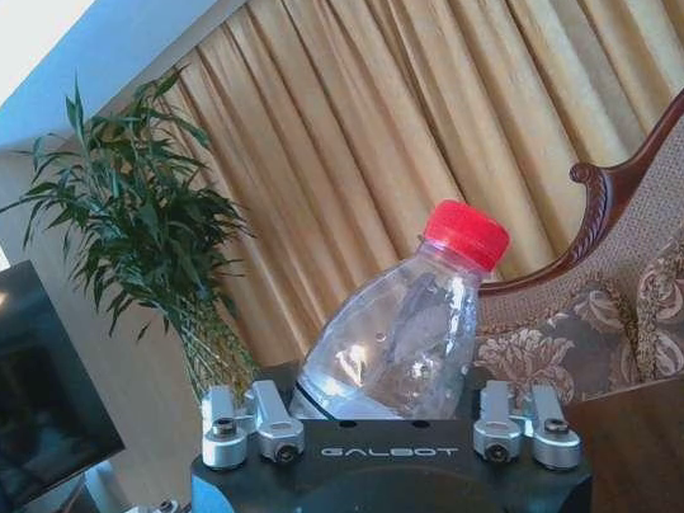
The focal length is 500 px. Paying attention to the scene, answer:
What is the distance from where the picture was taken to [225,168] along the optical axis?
8.795 feet

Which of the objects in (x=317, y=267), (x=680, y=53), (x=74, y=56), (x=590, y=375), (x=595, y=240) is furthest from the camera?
(x=317, y=267)

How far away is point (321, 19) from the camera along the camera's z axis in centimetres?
230.1

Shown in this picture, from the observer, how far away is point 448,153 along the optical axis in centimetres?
218.4

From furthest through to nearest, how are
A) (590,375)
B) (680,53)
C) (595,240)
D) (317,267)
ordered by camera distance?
1. (317,267)
2. (680,53)
3. (595,240)
4. (590,375)

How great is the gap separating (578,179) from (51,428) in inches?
90.50

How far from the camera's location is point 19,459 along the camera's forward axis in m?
2.073

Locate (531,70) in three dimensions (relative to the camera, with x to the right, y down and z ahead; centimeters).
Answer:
(75.1, -73.8, 195.7)

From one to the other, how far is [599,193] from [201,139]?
1.634 meters

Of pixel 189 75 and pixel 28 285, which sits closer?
pixel 28 285

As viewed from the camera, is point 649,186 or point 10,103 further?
point 10,103

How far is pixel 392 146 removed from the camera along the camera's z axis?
2.291m

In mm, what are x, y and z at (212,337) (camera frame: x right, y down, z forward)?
(-544, 341, 2097)

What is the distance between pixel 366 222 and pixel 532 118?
86.9 centimetres

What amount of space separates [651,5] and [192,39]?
6.631 feet

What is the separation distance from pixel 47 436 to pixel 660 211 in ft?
8.062

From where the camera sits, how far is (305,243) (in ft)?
8.484

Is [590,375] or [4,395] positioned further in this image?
[4,395]

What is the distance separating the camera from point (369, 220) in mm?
2402

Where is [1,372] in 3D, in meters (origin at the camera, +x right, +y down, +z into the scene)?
(-1.449, 0.496, 2.111)

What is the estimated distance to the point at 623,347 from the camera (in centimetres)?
130.0

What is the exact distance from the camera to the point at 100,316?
264.3cm

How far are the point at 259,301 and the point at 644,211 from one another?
1.932m
